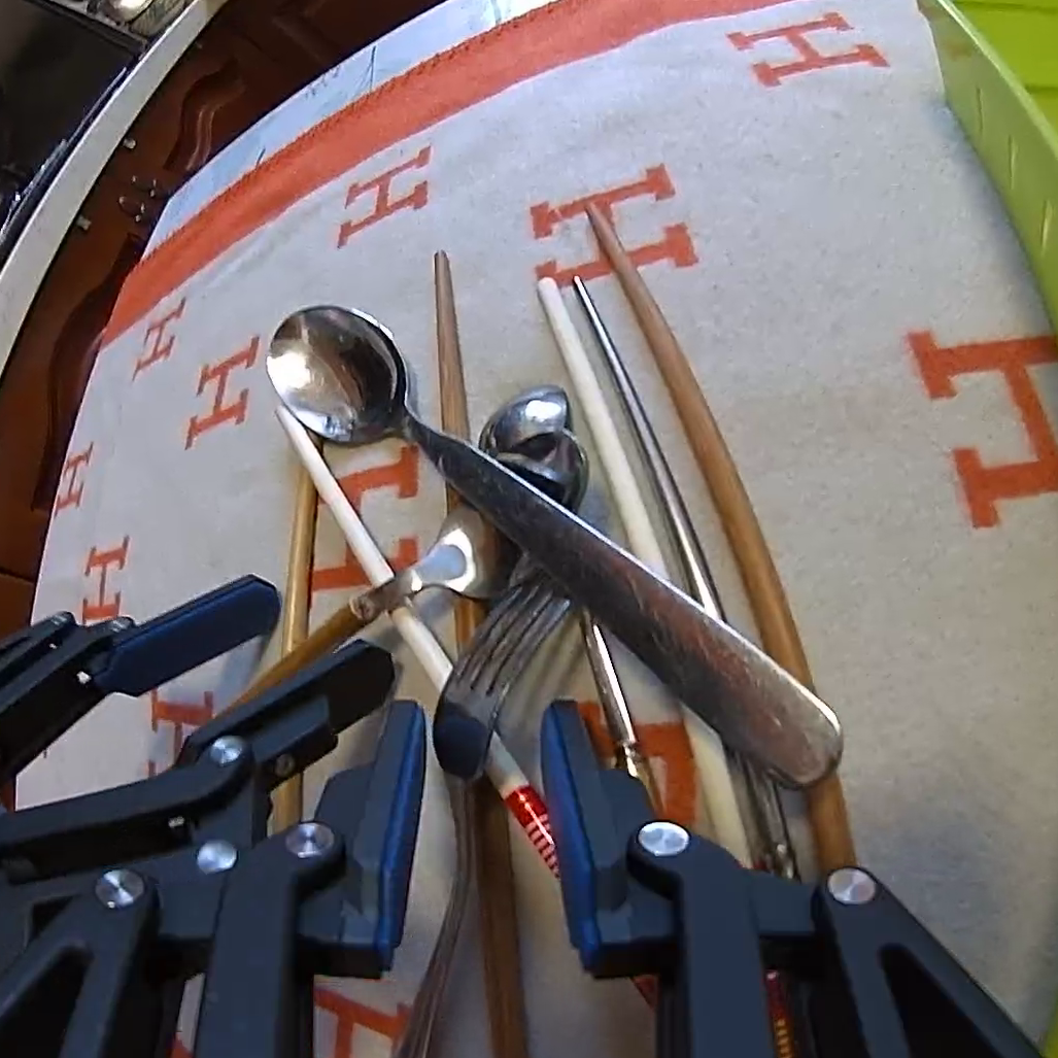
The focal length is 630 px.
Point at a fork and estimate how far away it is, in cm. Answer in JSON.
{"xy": [533, 606], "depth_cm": 13.2}
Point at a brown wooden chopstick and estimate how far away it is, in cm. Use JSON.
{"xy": [825, 800], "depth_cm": 9.4}
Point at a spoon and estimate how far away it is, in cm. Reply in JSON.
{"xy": [338, 373], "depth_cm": 18.3}
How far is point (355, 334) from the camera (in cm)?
18.0
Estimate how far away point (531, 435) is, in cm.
15.0
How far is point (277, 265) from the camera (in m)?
0.258
